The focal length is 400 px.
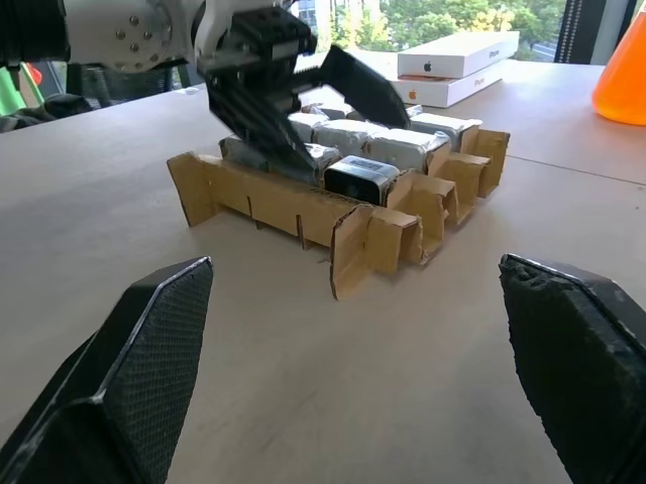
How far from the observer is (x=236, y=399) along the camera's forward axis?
0.158m

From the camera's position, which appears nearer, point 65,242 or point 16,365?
point 16,365

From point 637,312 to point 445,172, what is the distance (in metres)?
0.194

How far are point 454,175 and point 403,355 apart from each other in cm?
12.9

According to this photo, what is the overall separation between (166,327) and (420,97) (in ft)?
1.523

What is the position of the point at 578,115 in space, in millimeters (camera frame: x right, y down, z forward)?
(270, -130, 408)

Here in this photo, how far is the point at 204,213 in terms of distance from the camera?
0.955ft

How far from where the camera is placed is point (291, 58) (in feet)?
0.774

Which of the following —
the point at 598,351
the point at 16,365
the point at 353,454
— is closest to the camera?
the point at 598,351

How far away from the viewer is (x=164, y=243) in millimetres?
269

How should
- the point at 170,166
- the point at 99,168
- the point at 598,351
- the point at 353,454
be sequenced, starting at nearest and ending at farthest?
the point at 598,351
the point at 353,454
the point at 170,166
the point at 99,168

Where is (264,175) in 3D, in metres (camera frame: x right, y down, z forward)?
(-0.034, -0.042, 0.256)

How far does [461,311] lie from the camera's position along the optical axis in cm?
18.8

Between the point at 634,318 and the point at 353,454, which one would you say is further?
the point at 353,454

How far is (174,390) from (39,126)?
64.5cm

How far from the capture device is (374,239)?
0.662 ft

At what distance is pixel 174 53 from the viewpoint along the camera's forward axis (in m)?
0.269

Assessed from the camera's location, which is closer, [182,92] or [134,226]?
[134,226]

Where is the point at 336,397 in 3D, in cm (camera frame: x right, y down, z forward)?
(0.7, 6.1, 15.5)

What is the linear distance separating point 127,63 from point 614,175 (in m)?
0.347

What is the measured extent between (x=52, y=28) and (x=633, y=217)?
0.360 m

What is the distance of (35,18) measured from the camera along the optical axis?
22.1 cm

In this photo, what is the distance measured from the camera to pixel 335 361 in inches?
6.72
